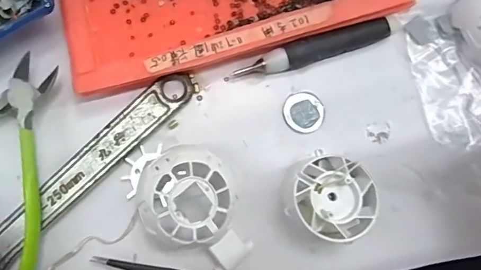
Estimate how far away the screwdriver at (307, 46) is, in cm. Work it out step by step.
Edges: (225, 79), (390, 24)
Real size across the line of sight ≈ 12.0 cm
Size in pixels = √((390 − 225)² + (79 − 24)²) = 174 px
Focal length ≈ 420 px
Depth = focal length × real size ÷ size in pixels = 420 × 12.0 ÷ 174 = 29.0 cm
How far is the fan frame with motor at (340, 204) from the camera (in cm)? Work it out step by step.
Edges: (336, 155), (336, 243)
Real size across the line of sight ≈ 5.4 cm
Size in pixels = 243 − 155 = 88 px
Depth = focal length × real size ÷ size in pixels = 420 × 5.4 ÷ 88 = 25.8 cm
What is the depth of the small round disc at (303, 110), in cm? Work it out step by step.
Edges: (282, 112), (324, 112)
Real size across the line of sight ≈ 2.9 cm
Size in pixels = 324 − 282 = 42 px
Depth = focal length × real size ÷ size in pixels = 420 × 2.9 ÷ 42 = 29.0 cm
